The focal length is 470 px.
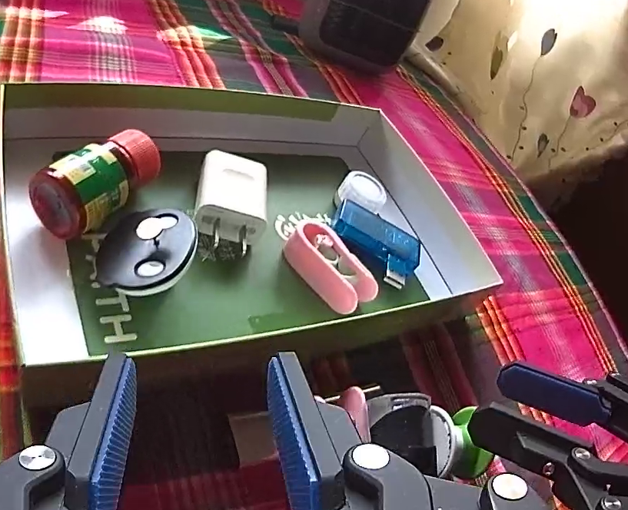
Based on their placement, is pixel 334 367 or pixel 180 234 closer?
pixel 180 234

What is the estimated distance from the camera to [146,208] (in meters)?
0.21

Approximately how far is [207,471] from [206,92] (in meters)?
0.19

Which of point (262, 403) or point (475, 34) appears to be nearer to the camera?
point (262, 403)

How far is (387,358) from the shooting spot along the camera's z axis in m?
0.23

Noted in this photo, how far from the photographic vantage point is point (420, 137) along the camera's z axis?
42.0 centimetres

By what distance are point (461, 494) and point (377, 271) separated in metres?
0.18

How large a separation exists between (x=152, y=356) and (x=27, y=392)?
0.04 metres

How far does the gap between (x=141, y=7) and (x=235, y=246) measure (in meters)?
0.28

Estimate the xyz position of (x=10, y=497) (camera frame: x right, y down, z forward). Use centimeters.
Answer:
(-4.6, 4.0, 5.7)

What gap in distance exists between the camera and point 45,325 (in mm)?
151

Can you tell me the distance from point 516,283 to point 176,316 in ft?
0.85

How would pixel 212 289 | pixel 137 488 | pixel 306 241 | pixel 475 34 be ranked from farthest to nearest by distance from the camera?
pixel 475 34, pixel 306 241, pixel 212 289, pixel 137 488

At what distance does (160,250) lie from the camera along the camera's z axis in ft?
0.57

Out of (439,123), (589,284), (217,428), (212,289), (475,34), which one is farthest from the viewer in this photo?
(475,34)

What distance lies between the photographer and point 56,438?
0.251 feet

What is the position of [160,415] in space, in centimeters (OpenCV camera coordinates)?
(-5.3, 5.8, 15.6)

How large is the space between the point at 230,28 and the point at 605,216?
2.933 ft

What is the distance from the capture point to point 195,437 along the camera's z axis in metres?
0.16

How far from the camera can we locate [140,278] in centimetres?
16.4

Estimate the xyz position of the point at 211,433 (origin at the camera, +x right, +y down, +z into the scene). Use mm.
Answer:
(-35, 66, 162)

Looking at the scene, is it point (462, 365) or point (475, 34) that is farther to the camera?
point (475, 34)

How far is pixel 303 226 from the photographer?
22.8 centimetres
